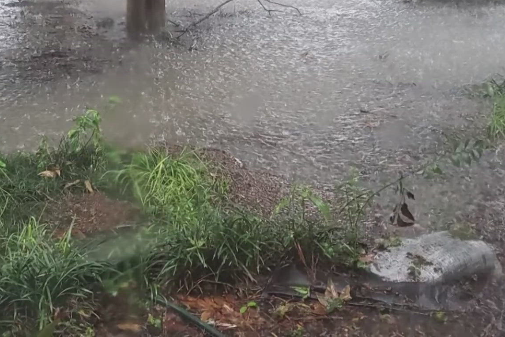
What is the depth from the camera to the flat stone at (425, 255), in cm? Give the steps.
Opposite edges: (368, 269), (493, 249)
True size parallel to the image plane ≈ 33.8 cm
Size in the image = √((493 - 368)² + (269 - 249)²) = 127 px
Focal length ≈ 630 px
Distance from the camera = focal length · true size / size in the image = 630 · 33.8 / 127 = 167.7 cm
